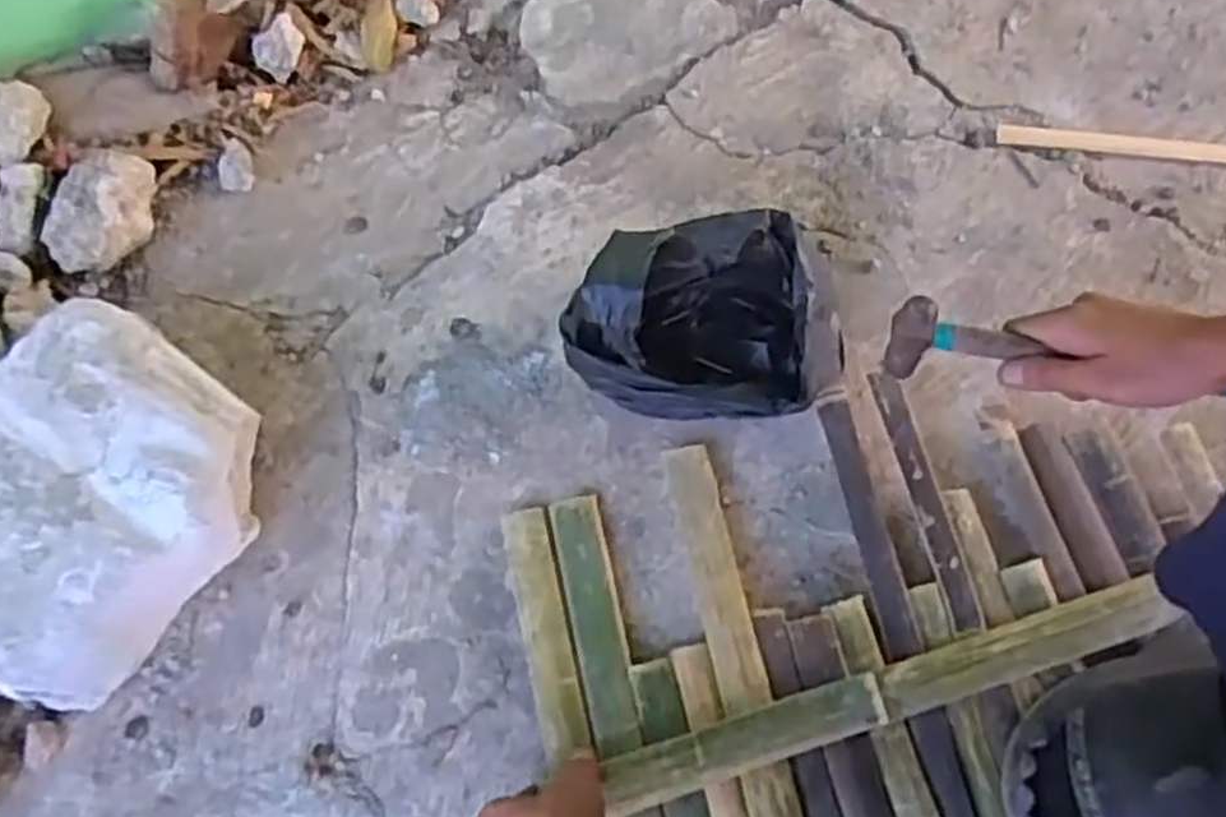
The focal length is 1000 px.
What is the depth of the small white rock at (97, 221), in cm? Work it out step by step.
Edges: (97, 147), (97, 278)
Physical span: about 10.6 cm
Span in the image = 278 - 147 = 131 px
Depth = focal length * physical span / span in the image = 1000 * 10.6 / 131 = 80.9 cm
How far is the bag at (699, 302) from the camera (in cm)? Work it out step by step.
Edges: (558, 322), (838, 322)
Physical span: about 20.9 cm
Span in the image = 838 - 558 = 280 px
Depth = focal length * physical span / span in the image = 1000 * 20.9 / 280 = 74.6 cm
